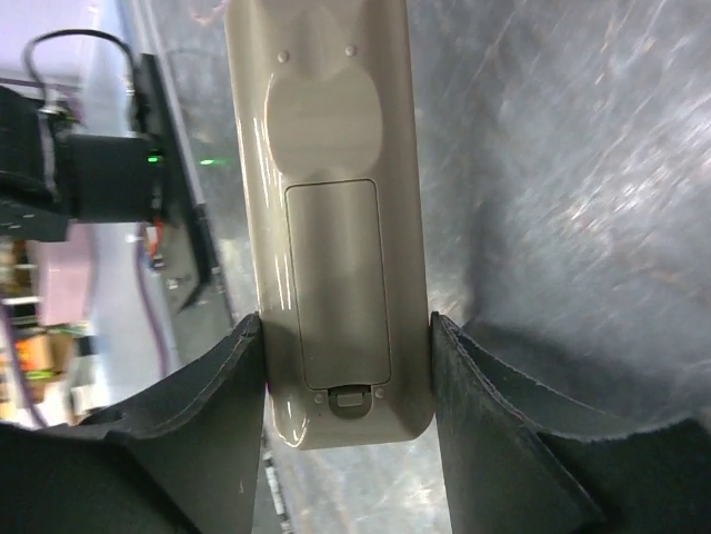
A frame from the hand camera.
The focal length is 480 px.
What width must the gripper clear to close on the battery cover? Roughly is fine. 23 millimeters
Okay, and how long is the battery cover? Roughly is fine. 54 millimeters
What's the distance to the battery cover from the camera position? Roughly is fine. 127 millimeters
